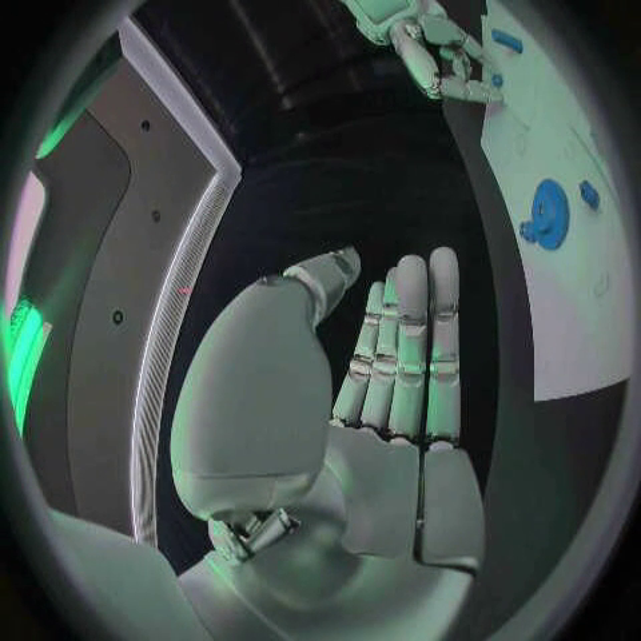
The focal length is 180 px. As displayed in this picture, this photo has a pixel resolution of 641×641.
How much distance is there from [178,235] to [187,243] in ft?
0.346

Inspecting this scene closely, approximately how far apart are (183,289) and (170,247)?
0.302 metres

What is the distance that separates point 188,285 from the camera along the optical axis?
47.89 inches

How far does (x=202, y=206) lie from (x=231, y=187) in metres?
0.324

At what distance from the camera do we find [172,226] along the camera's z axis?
1093mm

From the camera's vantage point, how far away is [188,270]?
47.59 inches

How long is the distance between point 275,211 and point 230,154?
1.033 meters

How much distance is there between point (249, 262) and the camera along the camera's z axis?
1.016 m

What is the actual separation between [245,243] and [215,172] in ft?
2.903

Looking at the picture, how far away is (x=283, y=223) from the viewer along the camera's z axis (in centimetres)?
98.0

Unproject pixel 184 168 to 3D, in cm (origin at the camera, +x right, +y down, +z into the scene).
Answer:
(-118.5, -104.9, 107.5)

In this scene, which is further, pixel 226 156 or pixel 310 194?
pixel 226 156

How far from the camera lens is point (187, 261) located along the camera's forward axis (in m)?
1.197

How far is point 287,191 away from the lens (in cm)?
105.4

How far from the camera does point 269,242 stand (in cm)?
98.9

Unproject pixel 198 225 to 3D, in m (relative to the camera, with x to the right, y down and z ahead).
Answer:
(-1.047, -0.647, 1.231)

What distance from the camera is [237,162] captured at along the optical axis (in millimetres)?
1444

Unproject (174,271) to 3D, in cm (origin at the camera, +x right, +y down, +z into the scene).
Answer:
(-117.6, -31.2, 112.9)

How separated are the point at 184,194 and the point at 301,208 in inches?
43.87

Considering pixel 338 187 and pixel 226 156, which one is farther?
pixel 226 156
